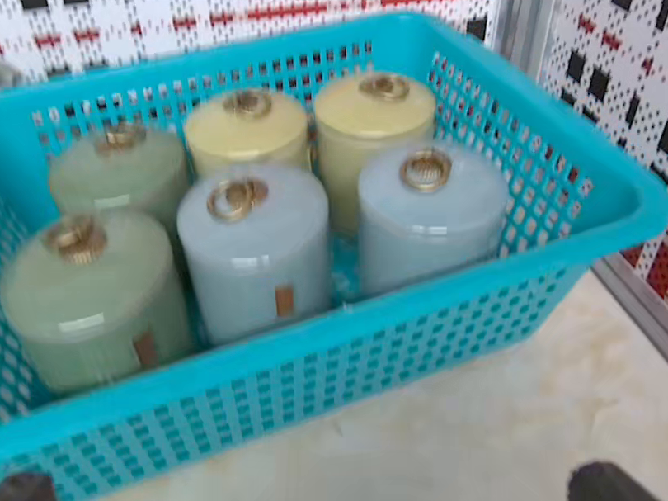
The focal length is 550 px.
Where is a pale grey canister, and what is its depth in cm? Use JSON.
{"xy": [435, 196], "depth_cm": 28.6}
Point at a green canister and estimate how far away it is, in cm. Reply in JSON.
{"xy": [89, 285], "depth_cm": 25.6}
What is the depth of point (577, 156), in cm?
29.6
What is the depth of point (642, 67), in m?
0.38
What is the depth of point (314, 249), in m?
0.28
